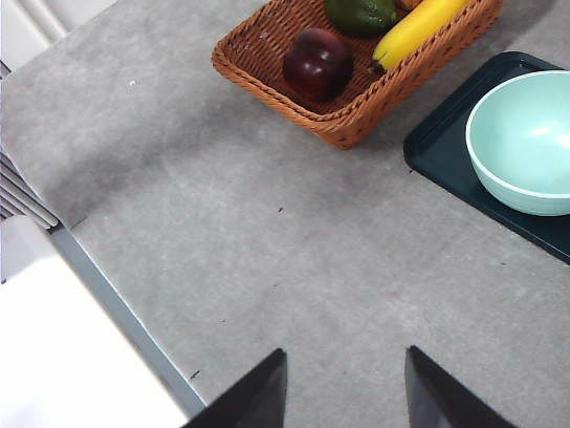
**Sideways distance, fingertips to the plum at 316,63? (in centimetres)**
left: 2.4

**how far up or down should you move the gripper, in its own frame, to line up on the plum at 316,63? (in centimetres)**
up: 7.5

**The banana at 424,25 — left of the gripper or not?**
no

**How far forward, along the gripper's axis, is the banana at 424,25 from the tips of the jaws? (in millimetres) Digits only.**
369

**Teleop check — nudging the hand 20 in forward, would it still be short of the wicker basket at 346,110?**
no

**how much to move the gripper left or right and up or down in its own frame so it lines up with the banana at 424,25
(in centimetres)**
right: 7.3, up: 10.6

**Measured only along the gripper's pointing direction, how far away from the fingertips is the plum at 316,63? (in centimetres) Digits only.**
36.1

